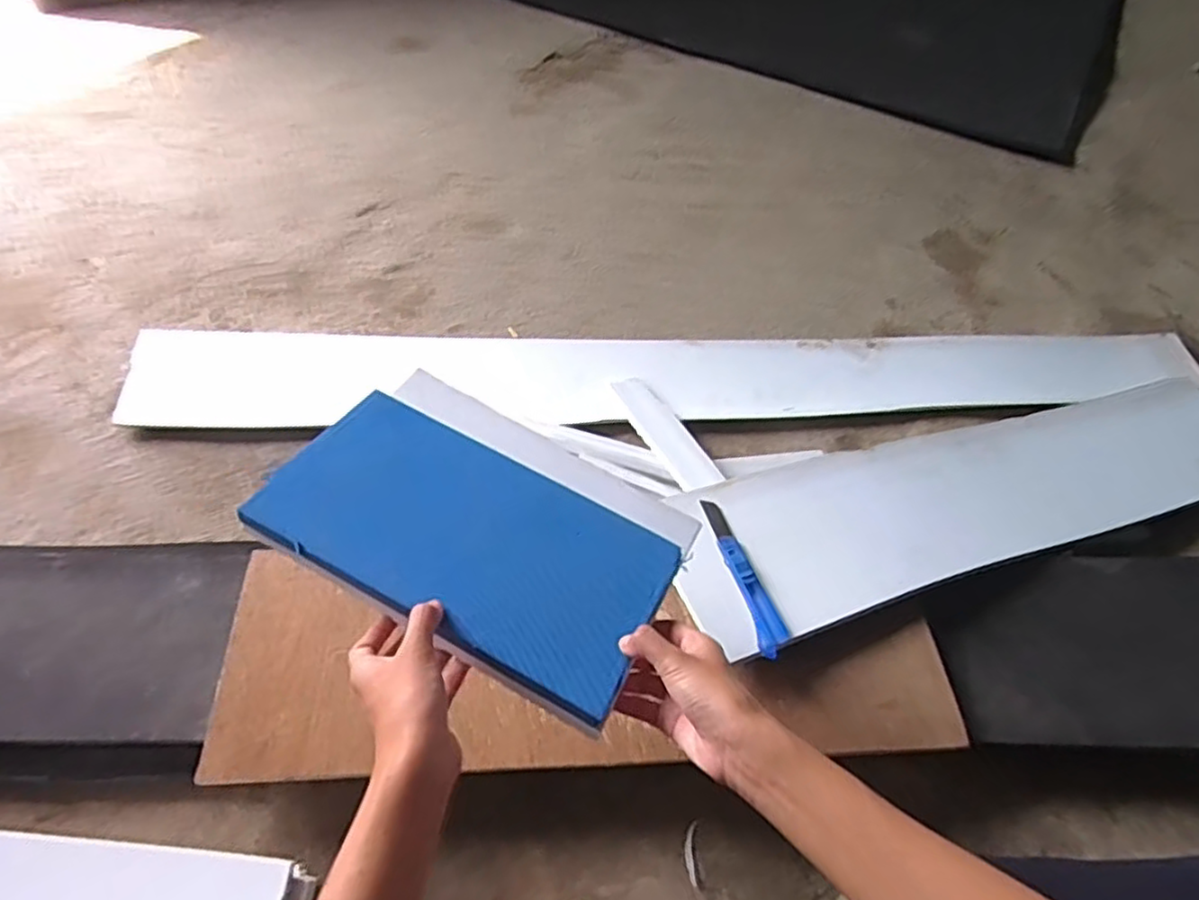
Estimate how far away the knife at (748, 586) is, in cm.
70.3
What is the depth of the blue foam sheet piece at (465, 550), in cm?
49.2
